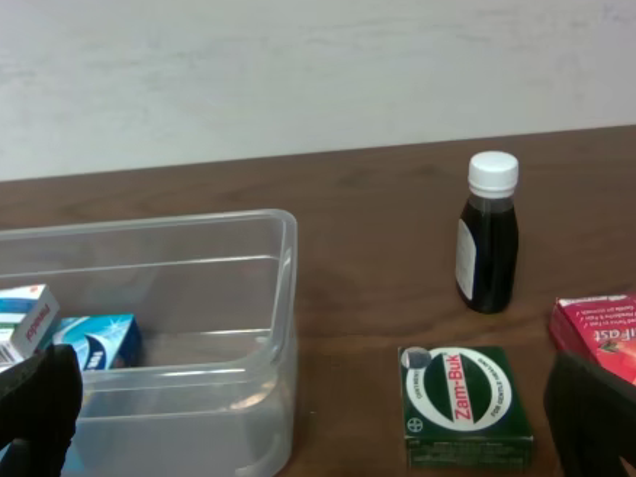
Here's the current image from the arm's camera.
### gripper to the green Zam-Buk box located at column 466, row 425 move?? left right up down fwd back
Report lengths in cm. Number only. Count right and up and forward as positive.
[8, -13, 10]

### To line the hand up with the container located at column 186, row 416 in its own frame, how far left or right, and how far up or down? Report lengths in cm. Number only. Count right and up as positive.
[-6, -9]

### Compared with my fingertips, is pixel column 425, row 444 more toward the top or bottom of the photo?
bottom

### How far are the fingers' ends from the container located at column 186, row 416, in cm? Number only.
13

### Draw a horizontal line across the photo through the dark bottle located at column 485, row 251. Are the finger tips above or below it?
below

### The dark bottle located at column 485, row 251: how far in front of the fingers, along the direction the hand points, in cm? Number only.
20

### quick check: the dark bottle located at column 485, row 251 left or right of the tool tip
right

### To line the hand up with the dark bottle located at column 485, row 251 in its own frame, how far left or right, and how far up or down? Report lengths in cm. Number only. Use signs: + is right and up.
[11, -8]

